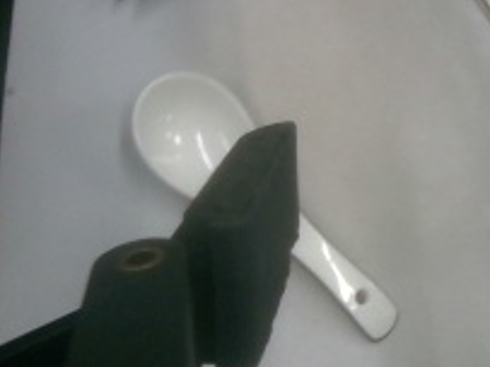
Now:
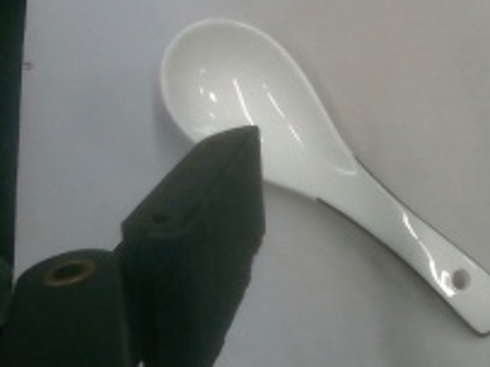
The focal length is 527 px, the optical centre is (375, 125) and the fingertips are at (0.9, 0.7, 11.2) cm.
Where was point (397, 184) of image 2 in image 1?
[319, 218]
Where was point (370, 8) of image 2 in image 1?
[315, 70]
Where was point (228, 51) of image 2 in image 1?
[193, 102]
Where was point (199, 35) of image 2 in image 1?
[169, 85]
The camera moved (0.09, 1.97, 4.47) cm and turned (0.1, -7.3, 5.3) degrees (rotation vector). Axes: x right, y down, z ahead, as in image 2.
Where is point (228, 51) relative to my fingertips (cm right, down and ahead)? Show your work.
Same point in image 1: (193, 102)
Lens distortion: small
With the camera's turn undone = (193, 102) rotated by (-0.1, 7.3, -5.3) degrees = (264, 117)
Shift in y = 117 - 51 = 66 px
Pixels from centre = 117 - 125 = -8 px
Depth = (focal length * move down - pixels from centre * move ahead) / shift = (527 * 1.97 - (-8) * 4.47) / 66 = (1038.19 - (-35.76)) / 66 = 1073.95 / 66 = 16.3 cm
Right of the camera = (x - centre x) * depth / focal length = (228 - 375) * 16.3 / 527 = -4.5 cm
Down from the camera = (y - centre y) * depth / focal length = (51 - 125) * 16.3 / 527 = -2.3 cm
Offset = (right, down, depth) - fingertips = (-4.5, -2.3, 16.3) - (0.9, 0.7, 11.2) = (-5.4, -3.0, 5.1) cm
Between the fingers? no
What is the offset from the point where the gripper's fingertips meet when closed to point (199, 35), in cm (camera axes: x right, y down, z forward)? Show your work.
Same point in image 1: (169, 85)
Lens distortion: small
With the camera's turn undone = (169, 85) rotated by (-0.1, 7.3, -5.3) degrees = (240, 103)
Shift in y = 103 - 35 = 68 px
Pixels from centre = 103 - 125 = -22 px
Depth = (focal length * move down - pixels from centre * move ahead) / shift = (527 * 1.97 - (-22) * 4.47) / 68 = (1038.19 - (-98.34)) / 68 = 1136.53 / 68 = 16.7 cm
Right of the camera = (x - centre x) * depth / focal length = (199 - 375) * 16.7 / 527 = -5.6 cm
Down from the camera = (y - centre y) * depth / focal length = (35 - 125) * 16.7 / 527 = -2.9 cm
Offset = (right, down, depth) - fingertips = (-5.6, -2.9, 16.7) - (0.9, 0.7, 11.2) = (-6.5, -3.6, 5.5) cm
Between the fingers? no
